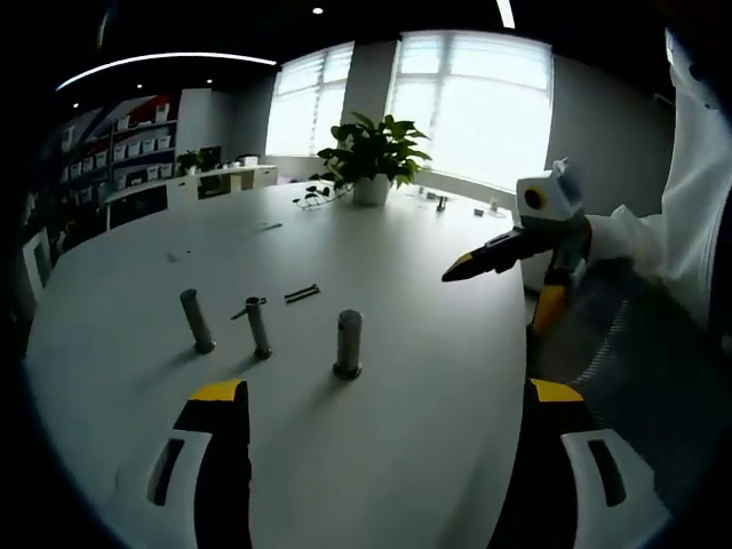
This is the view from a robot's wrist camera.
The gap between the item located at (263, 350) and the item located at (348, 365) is 6 centimetres.
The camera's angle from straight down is 62°.
